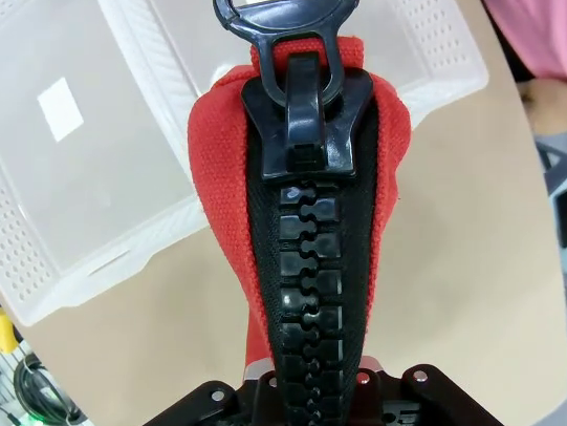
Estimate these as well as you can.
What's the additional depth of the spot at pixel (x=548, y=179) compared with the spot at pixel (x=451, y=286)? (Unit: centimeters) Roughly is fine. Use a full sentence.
In this image, the spot at pixel (x=548, y=179) is behind the spot at pixel (x=451, y=286) by roughly 50 cm.

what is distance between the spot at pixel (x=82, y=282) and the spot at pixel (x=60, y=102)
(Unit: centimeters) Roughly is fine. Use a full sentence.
A string stretched from the spot at pixel (x=82, y=282) to the spot at pixel (x=60, y=102) would measure 17 cm.

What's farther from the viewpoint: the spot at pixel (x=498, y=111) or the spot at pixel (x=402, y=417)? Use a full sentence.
Looking at the spot at pixel (x=498, y=111) and the spot at pixel (x=402, y=417), the one further back is the spot at pixel (x=498, y=111).

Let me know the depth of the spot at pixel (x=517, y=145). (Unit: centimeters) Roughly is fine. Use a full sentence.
From the viewpoint of this photo, the spot at pixel (x=517, y=145) is 32 cm away.

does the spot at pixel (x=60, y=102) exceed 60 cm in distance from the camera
no

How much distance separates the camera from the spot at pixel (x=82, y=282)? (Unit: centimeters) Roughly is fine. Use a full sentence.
The camera is separated from the spot at pixel (x=82, y=282) by 27 cm.

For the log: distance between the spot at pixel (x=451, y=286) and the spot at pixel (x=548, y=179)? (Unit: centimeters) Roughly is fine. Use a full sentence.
The distance from the spot at pixel (x=451, y=286) to the spot at pixel (x=548, y=179) is 76 cm.

